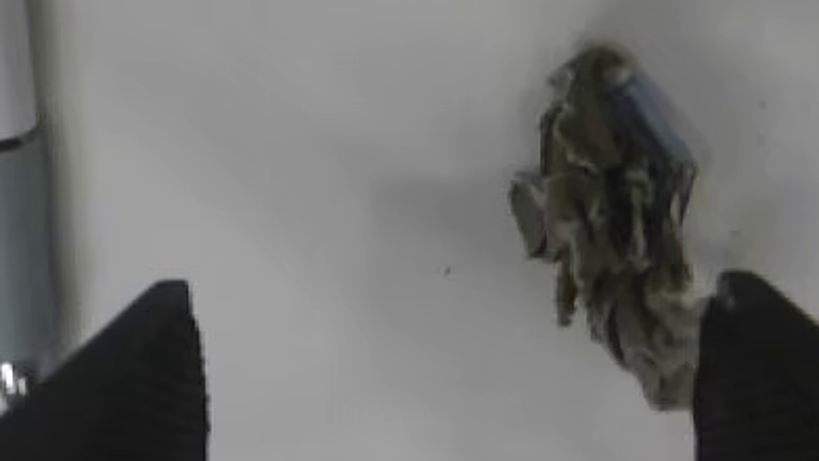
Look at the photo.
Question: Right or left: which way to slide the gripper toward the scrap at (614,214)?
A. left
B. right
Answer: B

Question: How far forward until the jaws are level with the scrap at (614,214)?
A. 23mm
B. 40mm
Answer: A

